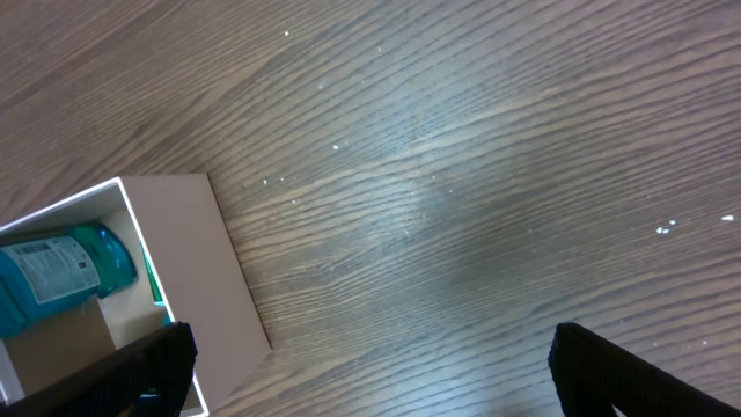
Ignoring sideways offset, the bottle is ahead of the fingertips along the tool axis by 20.4cm.
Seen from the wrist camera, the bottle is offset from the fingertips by 27.1cm left.
